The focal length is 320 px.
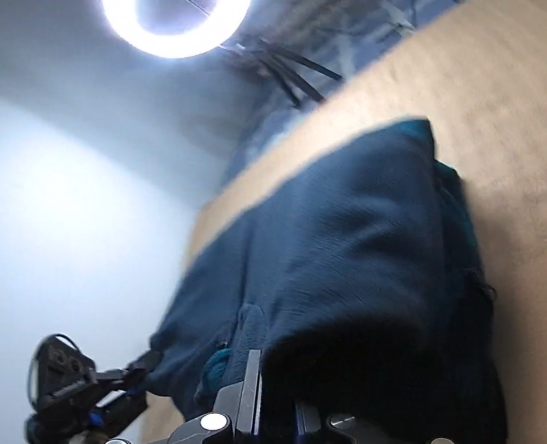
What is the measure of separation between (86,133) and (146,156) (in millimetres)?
161

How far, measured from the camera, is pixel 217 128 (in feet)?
2.921

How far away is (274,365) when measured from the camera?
85 mm

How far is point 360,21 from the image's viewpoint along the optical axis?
24.86 inches

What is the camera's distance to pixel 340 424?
0.208 ft

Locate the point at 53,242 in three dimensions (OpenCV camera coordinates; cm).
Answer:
(-42.4, 2.1, 52.3)

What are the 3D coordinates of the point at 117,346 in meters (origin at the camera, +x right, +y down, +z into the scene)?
(-0.300, 0.228, 0.531)

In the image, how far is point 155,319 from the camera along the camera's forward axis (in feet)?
1.970

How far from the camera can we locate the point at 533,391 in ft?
0.322

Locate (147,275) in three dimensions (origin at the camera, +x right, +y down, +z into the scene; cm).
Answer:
(-25.9, 10.4, 62.1)

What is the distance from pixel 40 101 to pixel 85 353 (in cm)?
58.3

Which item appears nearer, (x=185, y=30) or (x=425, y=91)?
(x=425, y=91)

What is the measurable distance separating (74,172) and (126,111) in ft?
0.717

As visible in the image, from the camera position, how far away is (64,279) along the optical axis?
51.3 cm

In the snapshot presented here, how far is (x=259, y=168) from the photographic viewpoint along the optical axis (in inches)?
22.33

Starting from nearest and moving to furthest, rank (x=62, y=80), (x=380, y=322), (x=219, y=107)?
(x=380, y=322)
(x=62, y=80)
(x=219, y=107)

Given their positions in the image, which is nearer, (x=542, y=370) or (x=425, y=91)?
(x=542, y=370)

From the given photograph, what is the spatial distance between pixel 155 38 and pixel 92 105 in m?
0.316

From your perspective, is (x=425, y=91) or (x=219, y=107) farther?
(x=219, y=107)

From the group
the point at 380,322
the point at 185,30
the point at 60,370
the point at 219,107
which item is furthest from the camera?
the point at 219,107

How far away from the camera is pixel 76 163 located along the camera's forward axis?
600 millimetres

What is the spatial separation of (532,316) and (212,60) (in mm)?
1096

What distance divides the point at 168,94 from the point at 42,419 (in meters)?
0.822
